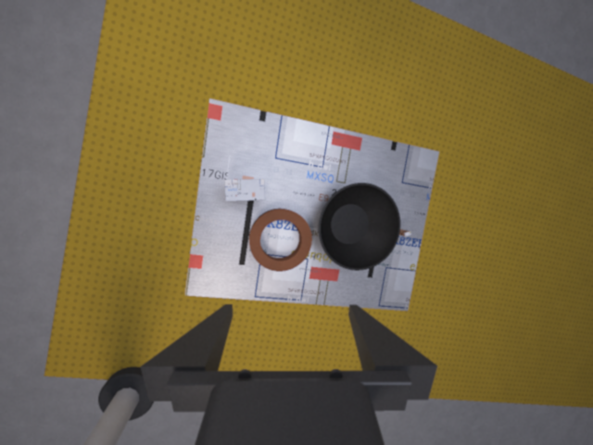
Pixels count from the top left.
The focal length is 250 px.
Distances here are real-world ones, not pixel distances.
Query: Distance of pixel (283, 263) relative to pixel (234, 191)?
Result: approx. 164 mm
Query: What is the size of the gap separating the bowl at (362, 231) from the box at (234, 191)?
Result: approx. 102 mm
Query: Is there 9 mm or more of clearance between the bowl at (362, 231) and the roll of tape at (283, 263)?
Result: yes
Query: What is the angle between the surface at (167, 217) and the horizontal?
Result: approx. 0°
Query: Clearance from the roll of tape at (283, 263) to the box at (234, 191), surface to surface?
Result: approx. 24 mm
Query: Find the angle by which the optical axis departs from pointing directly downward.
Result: approx. 13°
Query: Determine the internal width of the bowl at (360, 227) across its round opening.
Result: approx. 154 mm
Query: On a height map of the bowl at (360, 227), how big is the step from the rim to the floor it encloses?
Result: approx. 48 mm
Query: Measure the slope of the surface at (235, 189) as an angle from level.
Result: approx. 0°
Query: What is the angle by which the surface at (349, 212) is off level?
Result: approx. 0°
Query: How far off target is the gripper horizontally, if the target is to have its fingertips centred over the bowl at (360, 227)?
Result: approx. 180 mm
